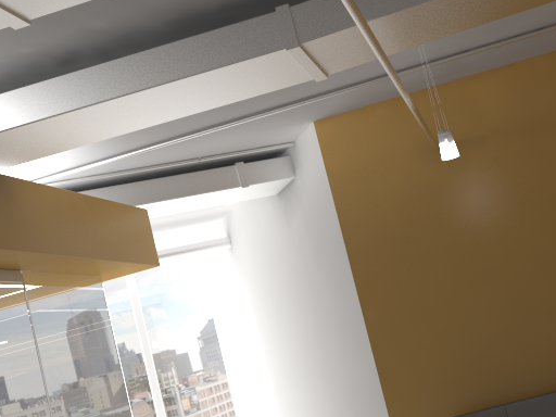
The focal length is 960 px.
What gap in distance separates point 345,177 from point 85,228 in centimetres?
315

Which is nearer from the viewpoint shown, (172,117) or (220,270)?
(172,117)

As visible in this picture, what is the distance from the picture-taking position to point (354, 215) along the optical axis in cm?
1133

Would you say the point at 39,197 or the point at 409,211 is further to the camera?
the point at 409,211

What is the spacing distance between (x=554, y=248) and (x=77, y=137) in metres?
5.48

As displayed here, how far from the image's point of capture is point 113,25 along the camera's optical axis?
7.29 m

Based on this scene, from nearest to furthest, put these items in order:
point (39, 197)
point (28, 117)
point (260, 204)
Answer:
point (28, 117)
point (39, 197)
point (260, 204)

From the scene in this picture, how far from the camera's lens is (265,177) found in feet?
41.0

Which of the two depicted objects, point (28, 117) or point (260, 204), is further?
point (260, 204)

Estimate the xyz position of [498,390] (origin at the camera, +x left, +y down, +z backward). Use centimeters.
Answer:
(-250, 207, -1071)

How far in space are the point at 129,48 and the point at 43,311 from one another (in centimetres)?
315

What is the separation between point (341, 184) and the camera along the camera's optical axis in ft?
37.4

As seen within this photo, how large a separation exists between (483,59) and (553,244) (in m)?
2.24

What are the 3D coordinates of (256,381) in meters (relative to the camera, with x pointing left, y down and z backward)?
(0.36, 3.00, -16.75)

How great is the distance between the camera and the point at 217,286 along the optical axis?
59.8 ft

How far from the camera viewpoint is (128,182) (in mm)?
12481

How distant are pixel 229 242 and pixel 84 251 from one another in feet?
22.8

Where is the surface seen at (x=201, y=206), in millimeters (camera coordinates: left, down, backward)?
(1015, -19, -13094)

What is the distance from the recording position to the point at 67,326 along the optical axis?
10082mm

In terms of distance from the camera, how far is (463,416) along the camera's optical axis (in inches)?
411

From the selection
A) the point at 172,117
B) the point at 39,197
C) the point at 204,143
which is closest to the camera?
the point at 172,117

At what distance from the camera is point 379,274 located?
36.7ft

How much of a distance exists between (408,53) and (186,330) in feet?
33.9
